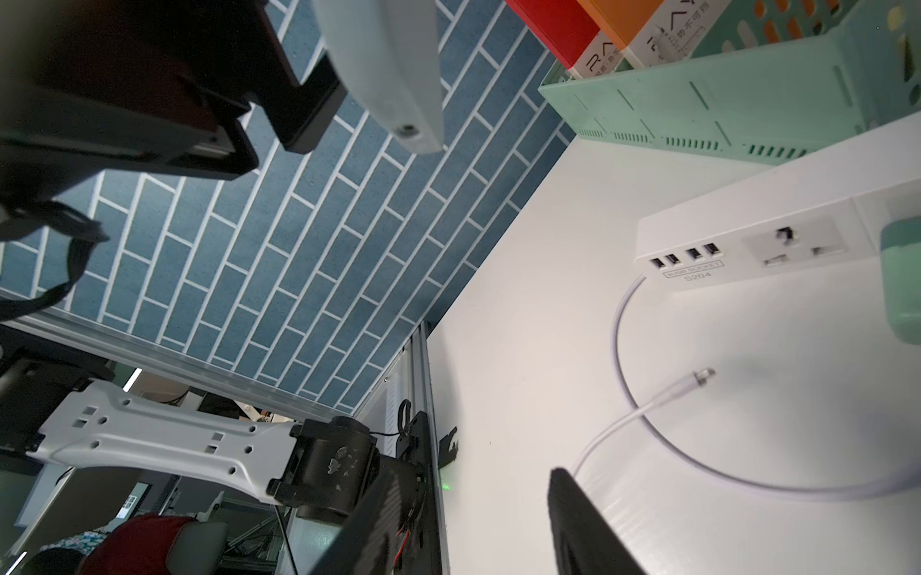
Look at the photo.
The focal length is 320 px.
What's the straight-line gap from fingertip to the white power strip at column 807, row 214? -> ~7.5 in
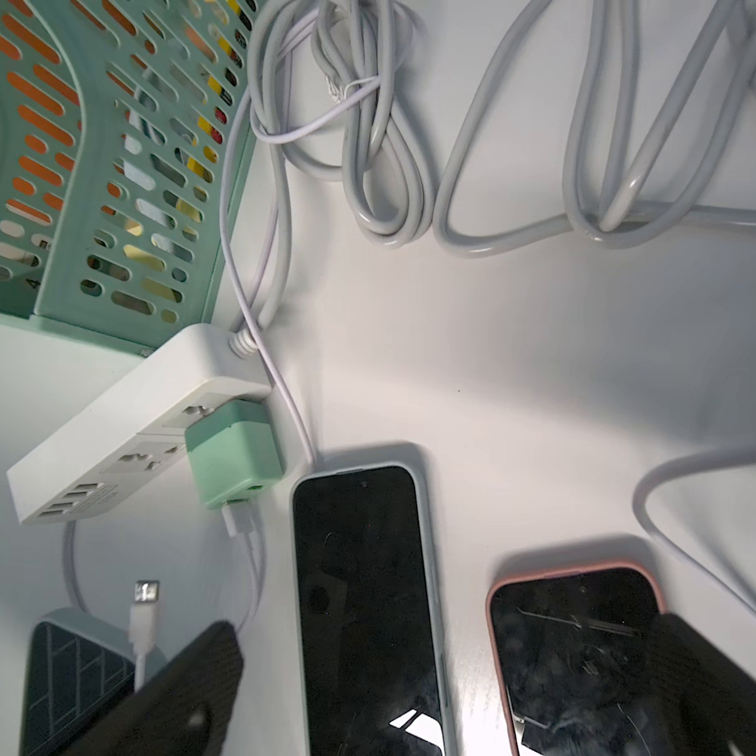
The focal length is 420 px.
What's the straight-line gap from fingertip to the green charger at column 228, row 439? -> ~6.6 in
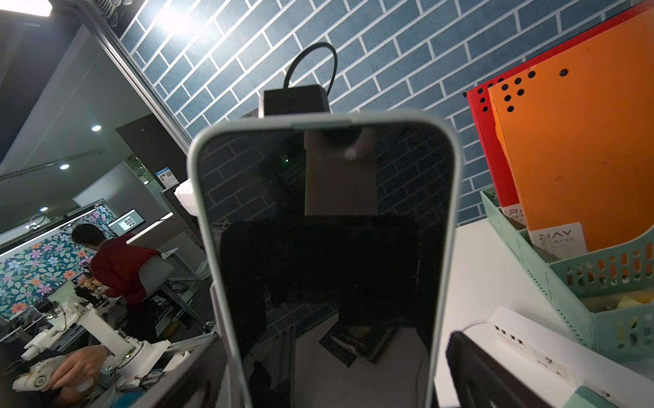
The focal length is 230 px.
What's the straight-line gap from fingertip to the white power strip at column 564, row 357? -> ~13.6 in
